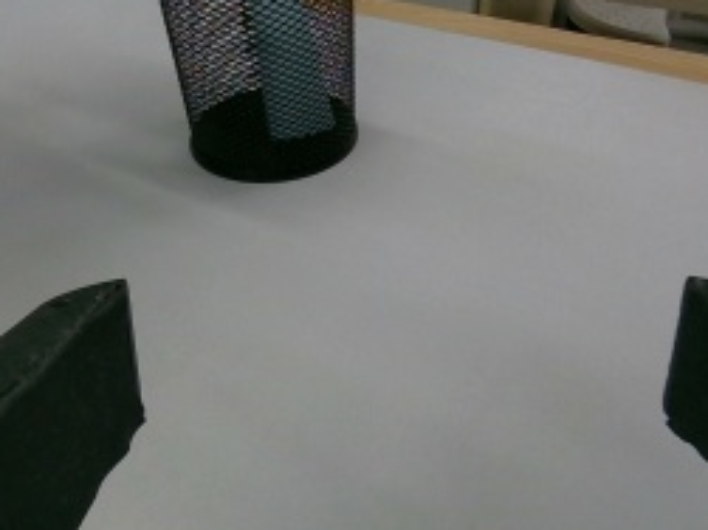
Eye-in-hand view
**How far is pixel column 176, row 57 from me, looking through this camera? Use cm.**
Its depth is about 26.3 centimetres.

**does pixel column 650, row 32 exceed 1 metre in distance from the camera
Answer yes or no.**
yes

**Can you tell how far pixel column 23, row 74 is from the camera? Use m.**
Somewhere near 0.378 metres.

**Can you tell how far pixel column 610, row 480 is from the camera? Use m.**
The camera is 0.164 metres from pixel column 610, row 480.

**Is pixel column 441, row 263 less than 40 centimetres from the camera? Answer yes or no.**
yes

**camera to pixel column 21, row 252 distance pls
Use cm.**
It's about 24.5 centimetres away.

